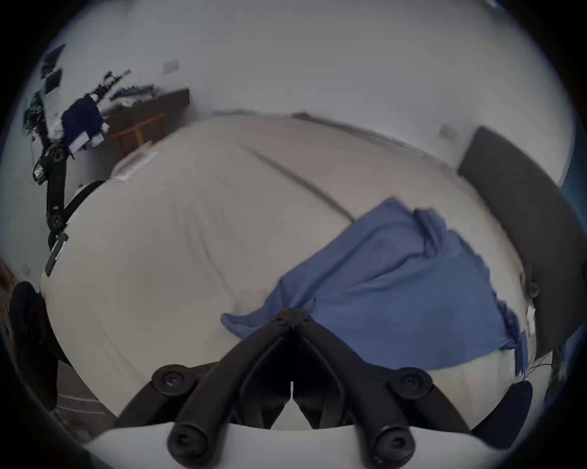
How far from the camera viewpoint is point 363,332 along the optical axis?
8.07 inches

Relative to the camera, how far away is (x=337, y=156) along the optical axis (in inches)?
22.18

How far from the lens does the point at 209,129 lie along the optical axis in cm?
70.1

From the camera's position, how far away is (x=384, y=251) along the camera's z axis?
291mm

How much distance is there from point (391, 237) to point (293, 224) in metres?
0.197

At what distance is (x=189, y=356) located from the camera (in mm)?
159

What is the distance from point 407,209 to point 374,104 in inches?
36.97

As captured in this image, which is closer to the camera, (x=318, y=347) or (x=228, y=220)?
(x=318, y=347)

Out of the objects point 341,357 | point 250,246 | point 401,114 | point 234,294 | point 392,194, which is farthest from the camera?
point 401,114

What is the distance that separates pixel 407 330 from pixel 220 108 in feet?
5.061

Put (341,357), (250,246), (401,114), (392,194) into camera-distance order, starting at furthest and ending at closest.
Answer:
(401,114) > (392,194) > (250,246) > (341,357)

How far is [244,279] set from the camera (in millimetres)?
244

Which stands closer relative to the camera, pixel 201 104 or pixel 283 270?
pixel 283 270

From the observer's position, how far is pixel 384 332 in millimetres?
203

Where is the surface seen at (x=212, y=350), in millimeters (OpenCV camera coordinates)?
(-102, 144, 171)

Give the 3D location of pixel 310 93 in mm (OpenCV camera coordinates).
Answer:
(106, -918, 881)

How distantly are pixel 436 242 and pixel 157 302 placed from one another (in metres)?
0.545

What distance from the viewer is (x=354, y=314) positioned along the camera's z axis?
22.0 centimetres

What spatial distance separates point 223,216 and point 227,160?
24.7 cm

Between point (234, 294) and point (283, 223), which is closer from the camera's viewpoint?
point (234, 294)

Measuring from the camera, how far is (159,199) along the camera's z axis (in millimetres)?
338

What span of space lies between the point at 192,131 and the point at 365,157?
0.821 metres

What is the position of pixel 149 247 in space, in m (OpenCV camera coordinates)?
(-0.272, 0.023, 0.253)
